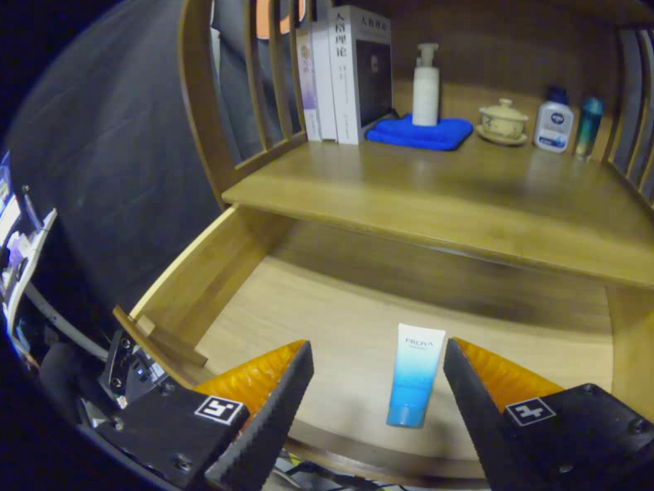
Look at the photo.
Roughly how far is the lidded cup located at (503, 122) from the tube located at (415, 375) in the actual scene? (in metres) Roughly is fine.
about 0.41 meters
How far is the folded blue cloth located at (420, 135) away from the spot at pixel (437, 87)? (in metres) Roughly is fine.
about 0.13 meters
I'd like to know the distance between the pump bottle located at (426, 87) and the spot at pixel (452, 326). (in metres) Roughly is fine.
about 0.41 meters
How far does the table located at (460, 202) lie from the point of view of this shot? (in metres) Roughly is fine.
about 0.22 meters
What's the range from the camera to the folded blue cloth located at (420, 135)? (in metres) Roughly is fine.
about 0.34 meters
